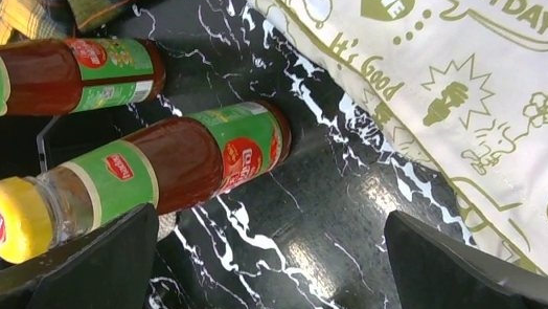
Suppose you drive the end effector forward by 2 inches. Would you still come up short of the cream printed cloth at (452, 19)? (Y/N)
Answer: Y
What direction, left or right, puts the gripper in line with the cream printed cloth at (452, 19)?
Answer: Hmm, right.
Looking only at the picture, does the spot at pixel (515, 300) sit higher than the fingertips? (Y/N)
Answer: N.
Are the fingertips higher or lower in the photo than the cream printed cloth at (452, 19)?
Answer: The fingertips are lower in the photo.
